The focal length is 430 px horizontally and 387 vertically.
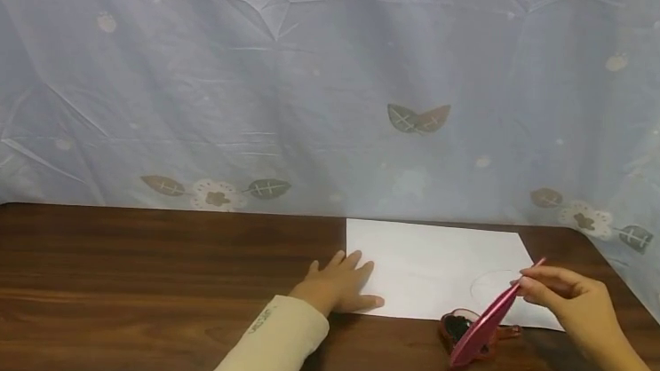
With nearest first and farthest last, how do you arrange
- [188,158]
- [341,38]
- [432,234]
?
[341,38] → [188,158] → [432,234]

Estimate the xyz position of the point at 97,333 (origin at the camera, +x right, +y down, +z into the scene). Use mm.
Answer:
(-276, 195, 506)

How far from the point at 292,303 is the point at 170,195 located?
0.360 meters

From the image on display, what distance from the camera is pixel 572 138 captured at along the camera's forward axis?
63.0cm

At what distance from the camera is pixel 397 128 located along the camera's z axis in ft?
2.004

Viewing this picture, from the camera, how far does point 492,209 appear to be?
2.453 ft

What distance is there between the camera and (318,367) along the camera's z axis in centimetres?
50.8

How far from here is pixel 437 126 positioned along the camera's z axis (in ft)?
1.970

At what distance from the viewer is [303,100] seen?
1.866ft

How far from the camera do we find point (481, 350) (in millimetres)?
521

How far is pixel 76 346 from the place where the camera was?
0.489 metres

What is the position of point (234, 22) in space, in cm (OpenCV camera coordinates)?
(-11.1, -21.1, 48.9)

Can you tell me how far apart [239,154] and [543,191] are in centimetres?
49.7

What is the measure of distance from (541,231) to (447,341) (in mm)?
352

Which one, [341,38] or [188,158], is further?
[188,158]

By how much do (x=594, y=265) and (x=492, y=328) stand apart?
12.00 inches

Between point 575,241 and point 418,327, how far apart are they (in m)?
0.387

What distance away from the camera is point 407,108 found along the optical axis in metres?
0.587

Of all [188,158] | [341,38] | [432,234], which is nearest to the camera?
[341,38]

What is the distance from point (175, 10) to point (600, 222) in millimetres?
722

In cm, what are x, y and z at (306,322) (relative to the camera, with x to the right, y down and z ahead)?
(-2.3, 14.4, 41.0)
